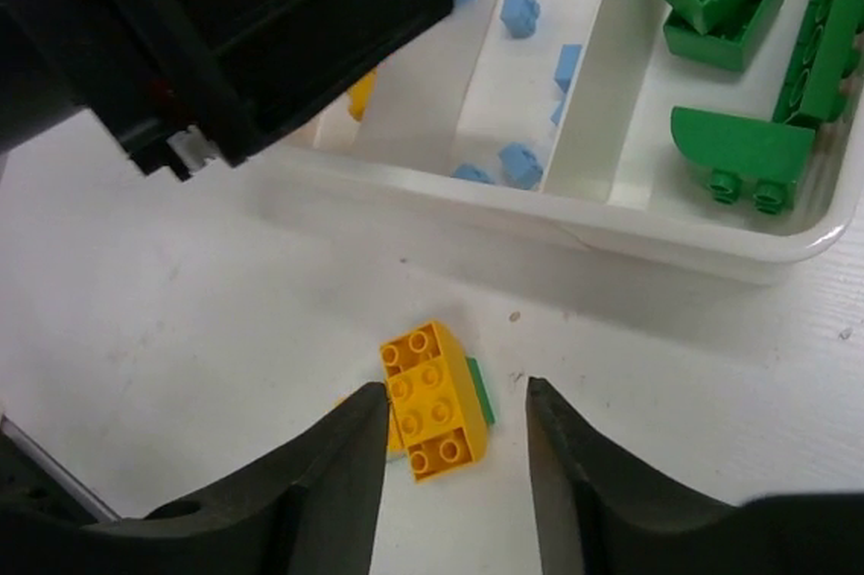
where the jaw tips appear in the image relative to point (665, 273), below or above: Below.
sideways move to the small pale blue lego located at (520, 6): Right: 2.6 centimetres.
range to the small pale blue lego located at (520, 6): 27.0 centimetres.
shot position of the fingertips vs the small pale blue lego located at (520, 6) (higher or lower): Lower.
